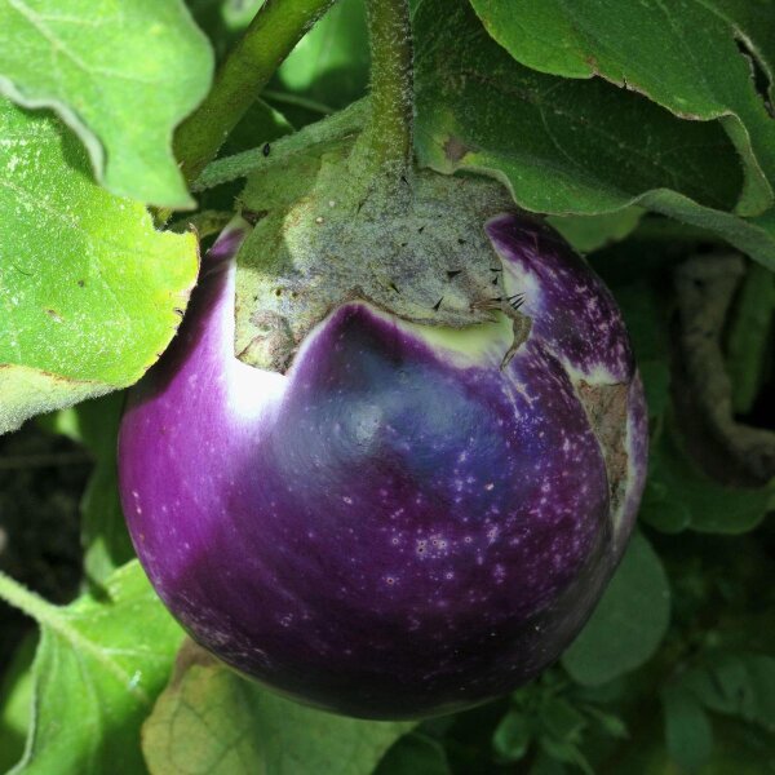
Operator: Need depth of the green calyx from the camera. Measure in mm.
Robot: 416 millimeters
Operator: Need depth of the purple eggplant from the camera. Measure in mm.
Robot: 403 millimeters
Operator: How wide is the purple eggplant, so I know how far to open the claw? Measure in mm.
Robot: 110 millimeters
Operator: Work out how far the purple eggplant seen at (390,486) is from the green calyx seen at (359,252). Measure in mm.
Robot: 50 millimeters
